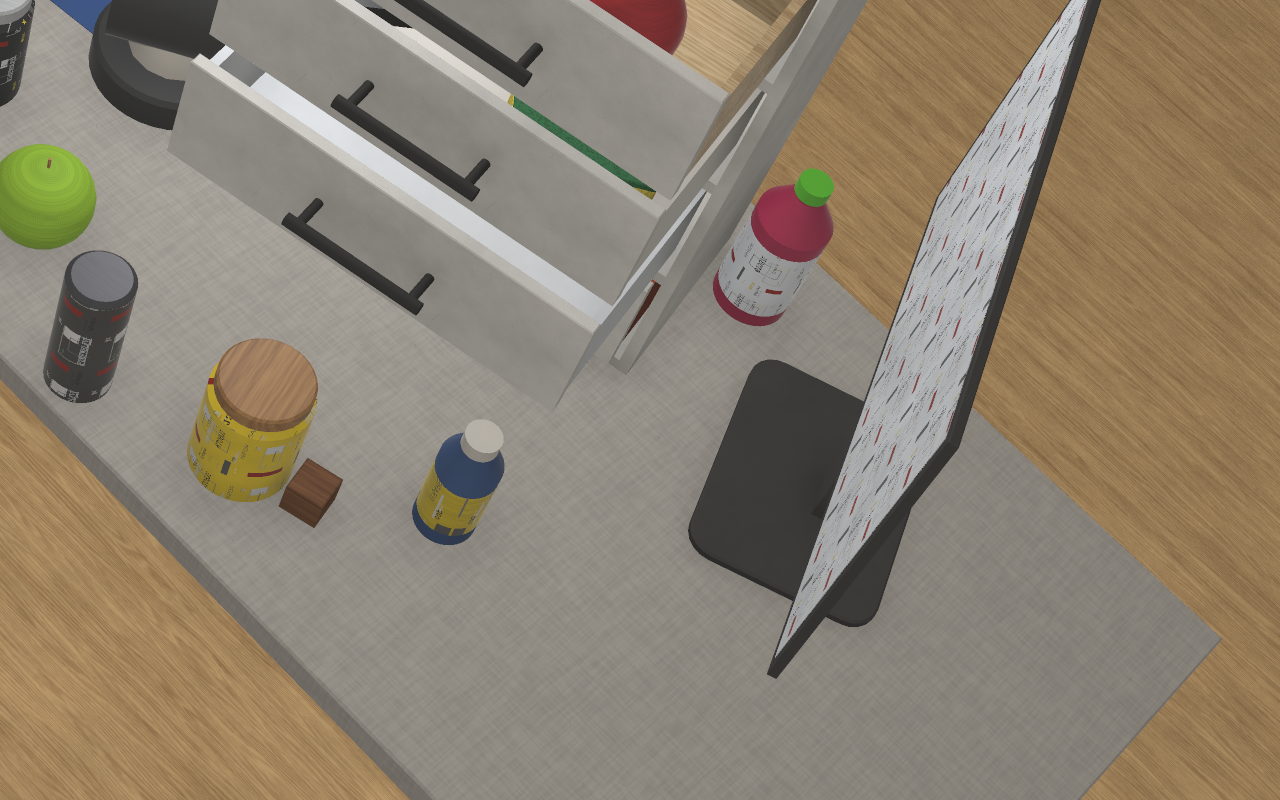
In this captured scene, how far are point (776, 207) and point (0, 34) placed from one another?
64.0 centimetres

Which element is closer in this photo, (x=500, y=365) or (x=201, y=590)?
(x=500, y=365)

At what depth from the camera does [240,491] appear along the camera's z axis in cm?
187.1

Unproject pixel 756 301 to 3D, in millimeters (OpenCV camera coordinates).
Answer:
(100, -85, 2123)

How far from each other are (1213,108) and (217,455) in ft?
7.659

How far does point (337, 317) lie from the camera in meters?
2.014

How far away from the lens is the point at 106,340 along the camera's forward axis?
1.825 m

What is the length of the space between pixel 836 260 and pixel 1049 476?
16.18 inches

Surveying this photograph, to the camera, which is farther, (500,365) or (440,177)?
(500,365)

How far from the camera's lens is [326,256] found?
6.139 ft

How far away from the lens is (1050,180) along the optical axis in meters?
3.585

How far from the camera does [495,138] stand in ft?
5.657

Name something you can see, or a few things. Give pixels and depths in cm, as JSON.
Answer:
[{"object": "monitor", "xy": [908, 390], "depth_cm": 180.0}, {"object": "can", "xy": [90, 326], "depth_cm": 180.6}]

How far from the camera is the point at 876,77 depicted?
3.587 m

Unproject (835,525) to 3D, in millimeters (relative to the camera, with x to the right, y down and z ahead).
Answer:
(145, 93, 1830)

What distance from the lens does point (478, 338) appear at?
184.7 centimetres

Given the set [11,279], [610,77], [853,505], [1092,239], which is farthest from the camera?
[1092,239]

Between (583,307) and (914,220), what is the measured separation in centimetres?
159.6
